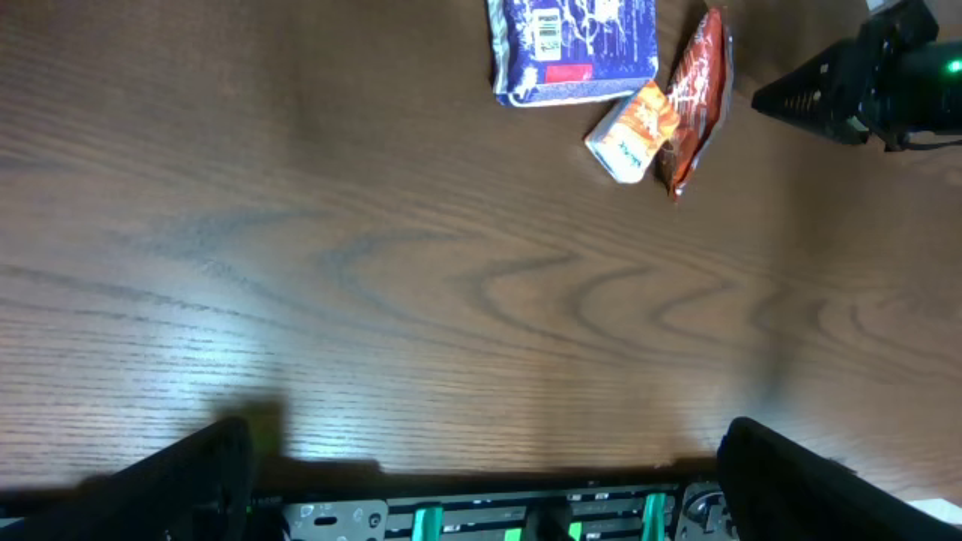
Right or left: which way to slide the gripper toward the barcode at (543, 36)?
right

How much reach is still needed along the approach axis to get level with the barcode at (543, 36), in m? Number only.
0.304

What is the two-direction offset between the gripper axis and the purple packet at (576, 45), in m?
0.066 right, then 0.064 up

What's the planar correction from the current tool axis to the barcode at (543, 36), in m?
0.041 right, then 0.070 up

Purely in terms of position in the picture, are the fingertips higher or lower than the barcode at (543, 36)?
lower

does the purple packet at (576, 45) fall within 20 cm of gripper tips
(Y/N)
N

